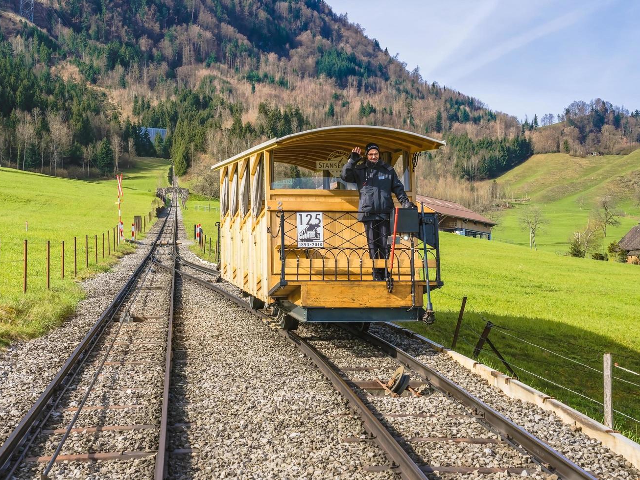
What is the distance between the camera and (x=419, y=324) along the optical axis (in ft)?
46.3

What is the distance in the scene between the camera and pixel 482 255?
147 ft

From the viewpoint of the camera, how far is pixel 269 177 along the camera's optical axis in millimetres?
8821

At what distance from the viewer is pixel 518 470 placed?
450 cm

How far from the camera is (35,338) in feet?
31.3

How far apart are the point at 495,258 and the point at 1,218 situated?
37.1 m

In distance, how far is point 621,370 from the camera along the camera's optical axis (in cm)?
1295

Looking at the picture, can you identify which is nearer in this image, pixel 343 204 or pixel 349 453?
pixel 349 453

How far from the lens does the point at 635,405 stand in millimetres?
10138

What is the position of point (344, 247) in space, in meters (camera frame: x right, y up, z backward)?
(0.41, -0.12, -8.73)

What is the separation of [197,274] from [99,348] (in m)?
12.4

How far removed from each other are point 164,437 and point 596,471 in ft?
12.3

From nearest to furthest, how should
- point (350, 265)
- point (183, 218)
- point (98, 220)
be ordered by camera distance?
point (350, 265), point (98, 220), point (183, 218)

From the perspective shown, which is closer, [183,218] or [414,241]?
[414,241]

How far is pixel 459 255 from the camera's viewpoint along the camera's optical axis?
4366cm

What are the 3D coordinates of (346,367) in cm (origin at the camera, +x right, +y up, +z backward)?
(38, -181, -765)

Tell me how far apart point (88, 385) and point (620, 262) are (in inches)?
2416

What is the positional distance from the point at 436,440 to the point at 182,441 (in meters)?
2.37

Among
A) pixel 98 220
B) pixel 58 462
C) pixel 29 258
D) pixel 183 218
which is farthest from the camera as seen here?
pixel 183 218

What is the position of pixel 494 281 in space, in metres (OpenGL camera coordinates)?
(8.96, -2.15, -27.67)

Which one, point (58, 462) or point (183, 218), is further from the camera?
point (183, 218)

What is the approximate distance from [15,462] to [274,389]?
114 inches

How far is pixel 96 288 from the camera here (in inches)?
651
